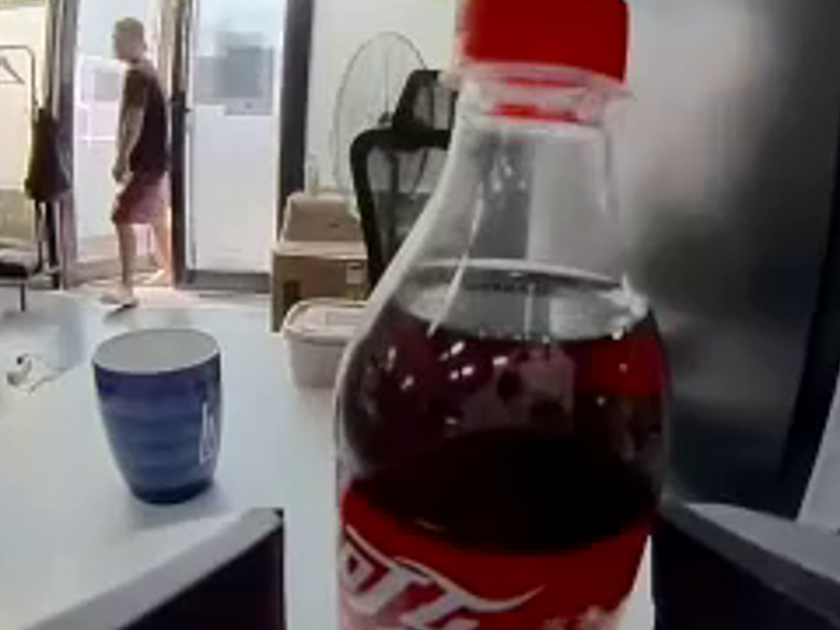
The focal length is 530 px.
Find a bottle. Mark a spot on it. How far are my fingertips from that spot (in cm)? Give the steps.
Where the fingertips would meet: pixel (515, 493), depth: about 11.0 cm
Bottle: pixel (505, 358), depth: about 9.5 cm
Ahead = object depth - fingertip depth = 9.5 - 11.0 = -1.5 cm
Right of the fingertips: about -0.3 cm
Down from the fingertips: about -3.4 cm
Total distance = sqrt(ahead^2 + right^2 + down^2) = sqrt((-1.5)^2 + (-0.3)^2 + (-3.4)^2) = 3.7 cm
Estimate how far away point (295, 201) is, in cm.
273.0
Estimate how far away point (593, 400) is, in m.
0.096
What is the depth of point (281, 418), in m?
0.398
